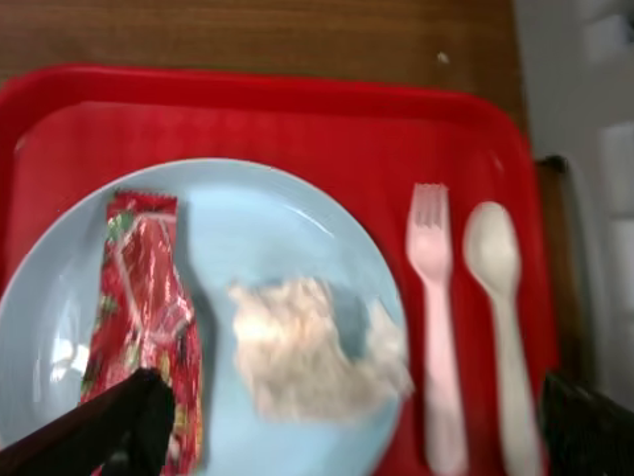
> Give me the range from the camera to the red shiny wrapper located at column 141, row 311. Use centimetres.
About 20.7 cm.
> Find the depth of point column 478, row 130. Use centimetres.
About 26.3 cm.
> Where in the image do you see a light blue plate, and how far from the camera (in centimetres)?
column 278, row 251, 23.3 cm
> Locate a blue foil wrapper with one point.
I don't see the blue foil wrapper anywhere in the frame.
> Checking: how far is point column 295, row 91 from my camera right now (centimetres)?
About 24.2 cm.
